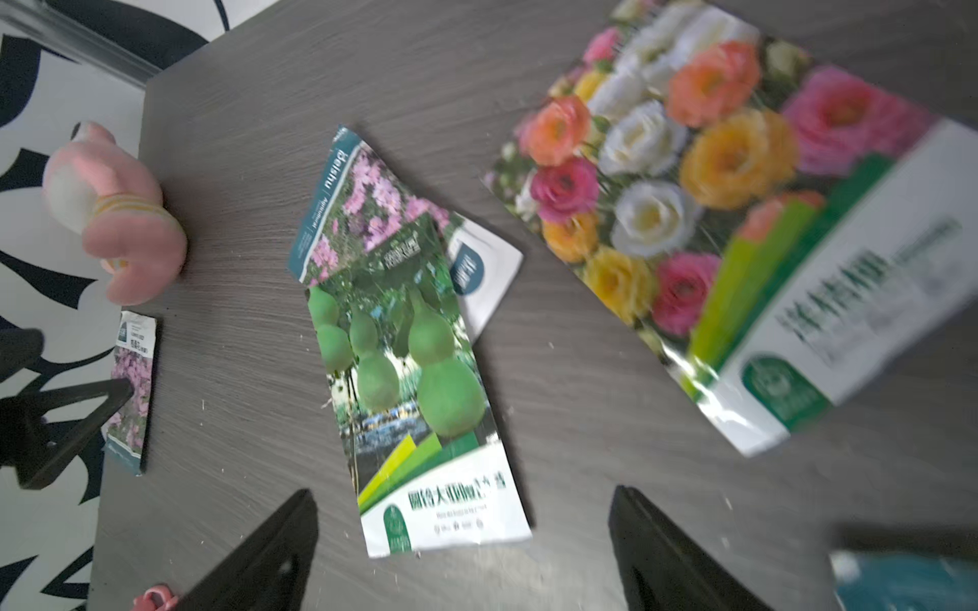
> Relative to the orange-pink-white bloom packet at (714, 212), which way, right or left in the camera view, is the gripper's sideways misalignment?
Left
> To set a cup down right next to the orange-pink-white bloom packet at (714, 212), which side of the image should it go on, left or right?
Right
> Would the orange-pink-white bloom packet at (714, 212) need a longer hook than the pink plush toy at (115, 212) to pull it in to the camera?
No
